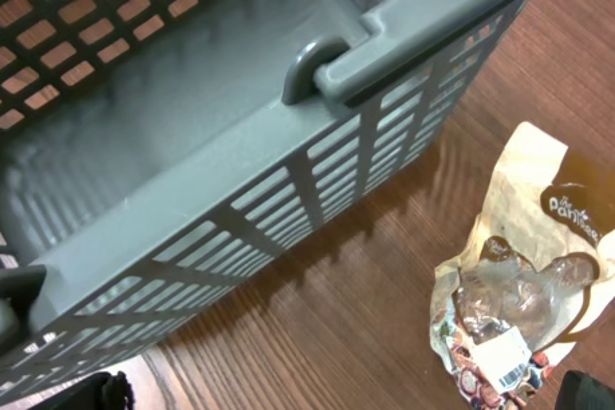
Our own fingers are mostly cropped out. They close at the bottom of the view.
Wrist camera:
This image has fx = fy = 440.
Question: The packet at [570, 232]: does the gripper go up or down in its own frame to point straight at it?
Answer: It's down.

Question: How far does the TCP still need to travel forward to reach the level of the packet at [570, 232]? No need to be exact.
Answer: The packet at [570, 232] is 23 centimeters ahead.

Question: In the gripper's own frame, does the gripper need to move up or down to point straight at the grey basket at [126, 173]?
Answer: Move down.

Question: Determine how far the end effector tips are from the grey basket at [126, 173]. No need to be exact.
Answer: Approximately 35 centimeters.

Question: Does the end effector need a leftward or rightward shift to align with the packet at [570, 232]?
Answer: Going by the photo, right.

